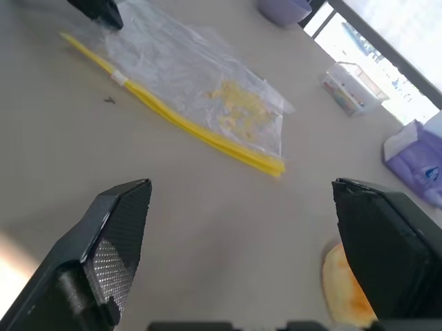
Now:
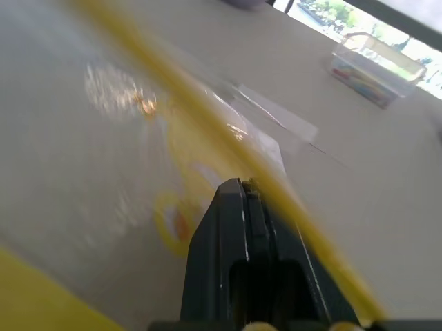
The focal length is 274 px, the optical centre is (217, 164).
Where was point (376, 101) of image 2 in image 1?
[347, 110]
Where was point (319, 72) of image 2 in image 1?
[314, 82]
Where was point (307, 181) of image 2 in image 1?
[276, 130]
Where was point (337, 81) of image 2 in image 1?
[325, 91]
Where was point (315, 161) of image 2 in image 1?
[285, 124]
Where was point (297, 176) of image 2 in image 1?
[272, 126]
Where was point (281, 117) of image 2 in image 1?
[275, 99]
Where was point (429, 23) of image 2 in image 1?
[421, 68]
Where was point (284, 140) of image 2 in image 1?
[272, 110]
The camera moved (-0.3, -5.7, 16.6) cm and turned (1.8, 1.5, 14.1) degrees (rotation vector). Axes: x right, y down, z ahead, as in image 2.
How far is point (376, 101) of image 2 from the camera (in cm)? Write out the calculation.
Same point in image 1: (347, 110)
Lens distortion: small
Without the rotation = (347, 110) rotated by (-1.8, -1.5, -14.1) degrees = (322, 91)
Disparity in x = 322 - 376 = -54 px
Pixels from centre = 322 - 217 = 105 px
Depth = (focal length * move right - pixels from centre * move ahead) / disparity = (274 * (-0.3) - 105 * 16.6) / (-54) = (-82.2 - 1743) / (-54) = -1825.2 / (-54) = 33.8 cm
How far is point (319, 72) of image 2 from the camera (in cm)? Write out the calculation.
Same point in image 1: (314, 82)
Lens distortion: small
Without the rotation = (314, 82) rotated by (-1.8, -1.5, -14.1) degrees = (284, 72)
Disparity in x = 284 - 319 = -35 px
Pixels from centre = 284 - 217 = 67 px
Depth = (focal length * move right - pixels from centre * move ahead) / disparity = (274 * (-0.3) - 67 * 16.6) / (-35) = (-82.2 - 1112.2) / (-35) = -1194.4 / (-35) = 34.1 cm
